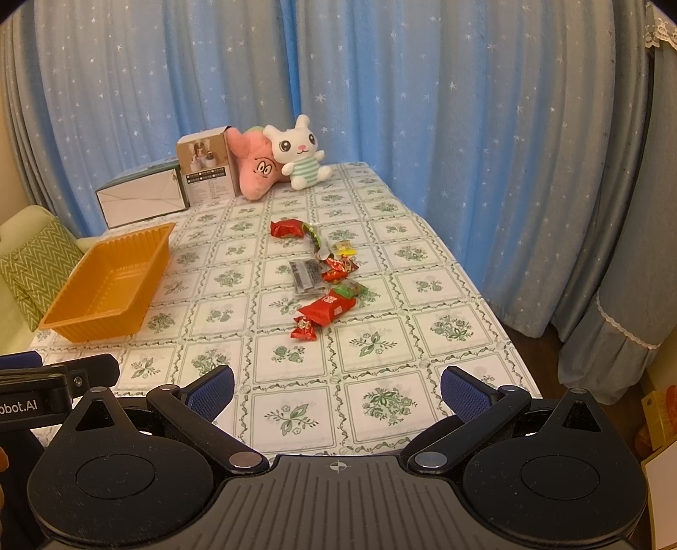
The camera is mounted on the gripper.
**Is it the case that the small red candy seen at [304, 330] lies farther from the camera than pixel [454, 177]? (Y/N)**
N

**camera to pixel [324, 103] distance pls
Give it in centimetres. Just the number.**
81.2

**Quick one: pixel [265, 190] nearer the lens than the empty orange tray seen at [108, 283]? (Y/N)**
N

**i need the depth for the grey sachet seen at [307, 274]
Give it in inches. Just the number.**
17.9

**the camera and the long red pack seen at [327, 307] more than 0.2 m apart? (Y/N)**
Y

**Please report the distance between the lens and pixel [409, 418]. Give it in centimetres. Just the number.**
29.1

